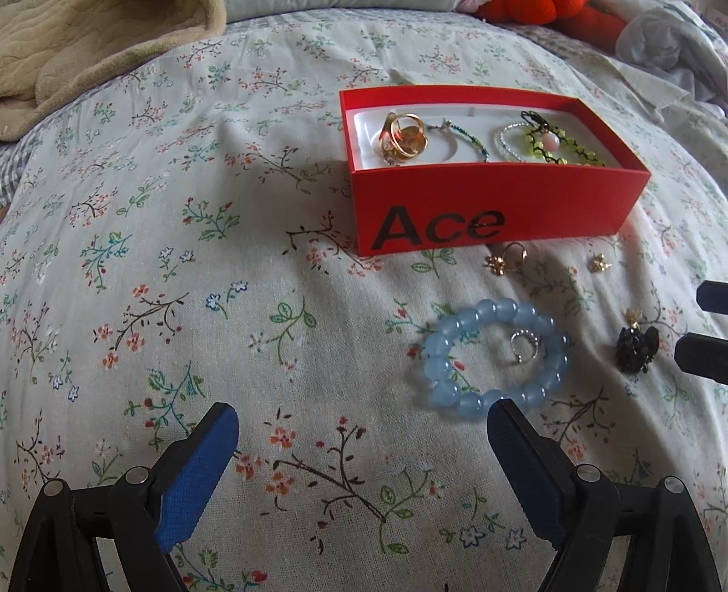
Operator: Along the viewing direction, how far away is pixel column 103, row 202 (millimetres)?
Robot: 205mm
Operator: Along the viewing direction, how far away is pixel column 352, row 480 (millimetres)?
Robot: 118mm
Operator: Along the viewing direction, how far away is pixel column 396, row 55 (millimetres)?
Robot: 338mm
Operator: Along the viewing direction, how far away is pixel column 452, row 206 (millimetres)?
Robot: 154mm
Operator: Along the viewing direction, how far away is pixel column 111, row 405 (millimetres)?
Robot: 125mm
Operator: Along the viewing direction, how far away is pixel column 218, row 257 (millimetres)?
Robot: 174mm
